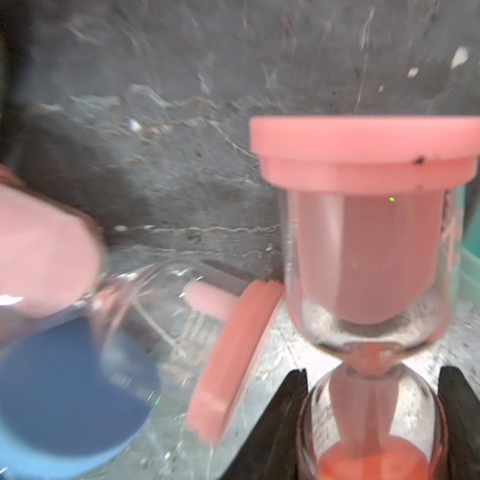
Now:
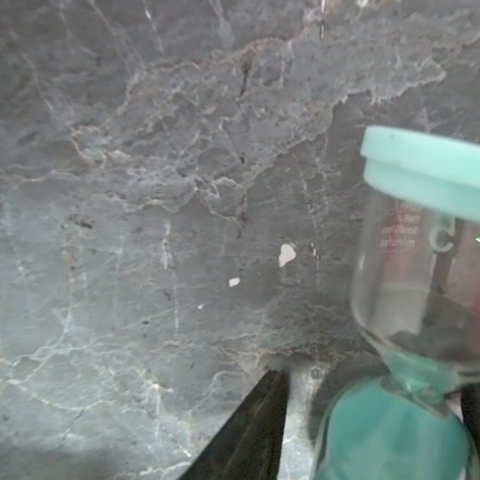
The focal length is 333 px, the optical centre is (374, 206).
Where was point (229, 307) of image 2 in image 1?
[404, 93]
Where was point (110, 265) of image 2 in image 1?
[318, 36]
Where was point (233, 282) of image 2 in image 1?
[412, 72]
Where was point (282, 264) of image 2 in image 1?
[453, 66]
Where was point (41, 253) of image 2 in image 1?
[264, 12]
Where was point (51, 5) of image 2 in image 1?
out of view
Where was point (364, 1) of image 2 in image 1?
out of view
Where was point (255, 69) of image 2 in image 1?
out of view
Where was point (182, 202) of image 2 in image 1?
out of view
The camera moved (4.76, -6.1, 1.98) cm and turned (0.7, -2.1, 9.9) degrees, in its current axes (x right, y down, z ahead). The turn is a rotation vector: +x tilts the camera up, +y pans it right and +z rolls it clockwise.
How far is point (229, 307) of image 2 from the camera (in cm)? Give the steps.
Match in image 1: (404, 93)
Lens distortion: small, but non-square pixels can throw off triangulation
Depth by eye ≈ 9.1 cm
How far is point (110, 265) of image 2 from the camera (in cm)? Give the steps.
Match in image 1: (318, 36)
Lens distortion: small, but non-square pixels can throw off triangulation
Depth by eye ≈ 8.9 cm
